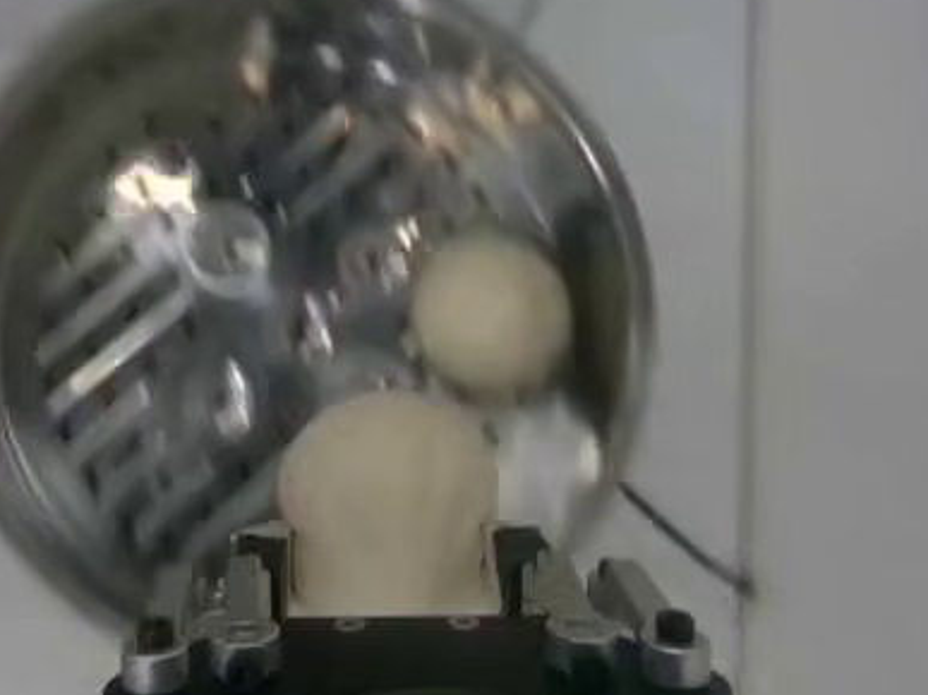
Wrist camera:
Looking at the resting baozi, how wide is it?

76 millimetres

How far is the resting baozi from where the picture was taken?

350 millimetres

